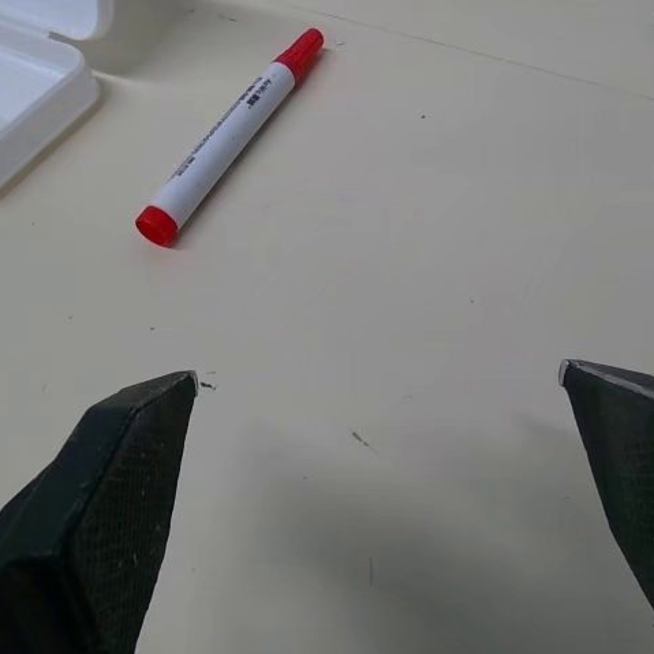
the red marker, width That'd be about 1.4 cm.
